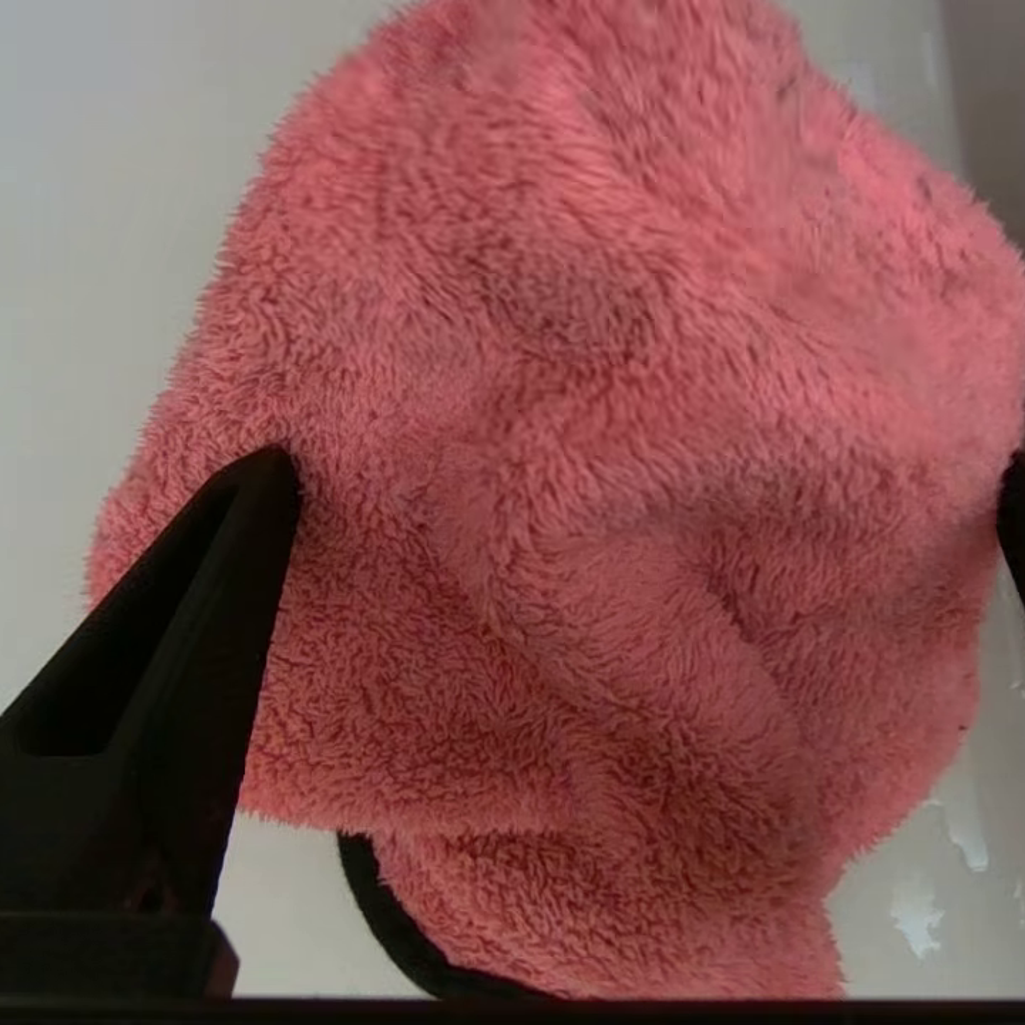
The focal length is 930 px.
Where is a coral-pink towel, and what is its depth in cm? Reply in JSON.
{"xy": [617, 311], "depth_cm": 9.4}
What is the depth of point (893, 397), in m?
0.105
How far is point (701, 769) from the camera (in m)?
0.115
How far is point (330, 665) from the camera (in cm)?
11.7
